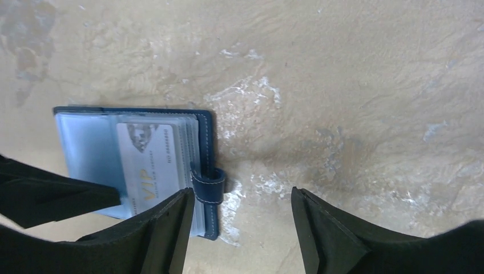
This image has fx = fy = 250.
range to the card holder at <86, 123> from gripper tips: 6 in.
the whitish credit card at <145, 139> offset from gripper (L/R): Left by 3 in.
depth of the whitish credit card at <145, 139>: 7 in.
